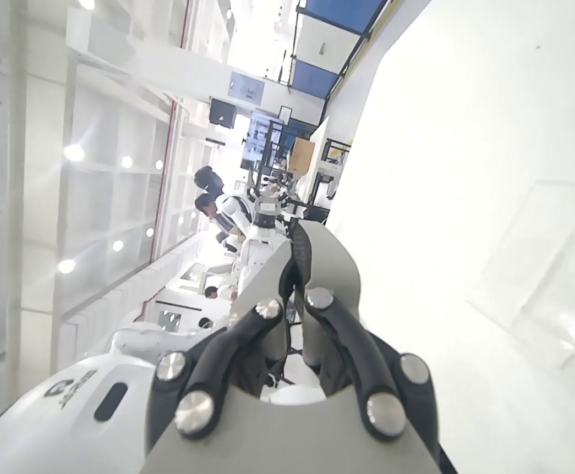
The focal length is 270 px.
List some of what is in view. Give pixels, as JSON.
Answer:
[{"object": "clear shallow tray", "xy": [548, 241]}]

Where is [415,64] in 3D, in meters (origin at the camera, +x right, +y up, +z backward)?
(0.242, 0.322, -0.457)

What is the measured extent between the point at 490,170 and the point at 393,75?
0.436 m

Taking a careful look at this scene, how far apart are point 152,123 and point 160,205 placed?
1.561 metres

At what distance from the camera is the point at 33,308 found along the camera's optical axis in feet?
10.506

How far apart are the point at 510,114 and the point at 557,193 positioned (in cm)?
10.6

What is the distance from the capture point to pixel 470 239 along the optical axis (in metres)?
0.241

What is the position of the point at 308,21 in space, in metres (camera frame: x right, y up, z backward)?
(0.309, 2.854, -3.320)

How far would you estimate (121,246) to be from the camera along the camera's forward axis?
15.031ft

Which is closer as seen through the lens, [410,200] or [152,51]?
[410,200]

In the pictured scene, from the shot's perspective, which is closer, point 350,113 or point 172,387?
point 172,387

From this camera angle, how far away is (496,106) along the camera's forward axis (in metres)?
0.252

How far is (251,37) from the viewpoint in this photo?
5144 mm

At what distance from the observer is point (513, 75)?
24.0 centimetres

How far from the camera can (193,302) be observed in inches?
205.22

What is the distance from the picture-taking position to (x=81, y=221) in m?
3.778

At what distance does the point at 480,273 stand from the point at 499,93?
192 mm

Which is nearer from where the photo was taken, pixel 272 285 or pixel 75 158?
pixel 272 285
